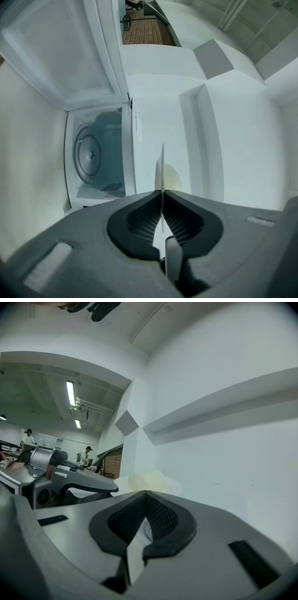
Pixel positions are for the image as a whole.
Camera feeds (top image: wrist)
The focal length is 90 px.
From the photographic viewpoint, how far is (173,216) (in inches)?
3.28

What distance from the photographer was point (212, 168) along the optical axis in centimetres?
56.0

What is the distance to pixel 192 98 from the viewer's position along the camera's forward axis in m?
0.675

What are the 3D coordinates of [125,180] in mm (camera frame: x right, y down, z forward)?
(-69, 92, 266)

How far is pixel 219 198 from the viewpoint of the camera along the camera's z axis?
47.6 centimetres

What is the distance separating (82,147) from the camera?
0.331 metres

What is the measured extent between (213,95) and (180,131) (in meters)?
0.367

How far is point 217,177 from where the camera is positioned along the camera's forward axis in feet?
1.632

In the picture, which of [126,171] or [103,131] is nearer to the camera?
[126,171]

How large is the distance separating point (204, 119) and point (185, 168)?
1.279 feet

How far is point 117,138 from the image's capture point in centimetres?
54.9

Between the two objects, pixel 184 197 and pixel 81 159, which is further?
pixel 81 159

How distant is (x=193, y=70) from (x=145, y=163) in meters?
0.760

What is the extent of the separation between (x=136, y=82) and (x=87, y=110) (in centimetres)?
41.3

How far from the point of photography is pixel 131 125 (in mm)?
279

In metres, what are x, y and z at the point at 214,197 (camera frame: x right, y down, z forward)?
(0.457, 0.356, 0.531)

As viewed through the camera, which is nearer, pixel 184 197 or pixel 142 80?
pixel 184 197

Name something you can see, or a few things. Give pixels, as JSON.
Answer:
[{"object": "plate", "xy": [162, 165]}, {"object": "food", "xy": [172, 176]}]
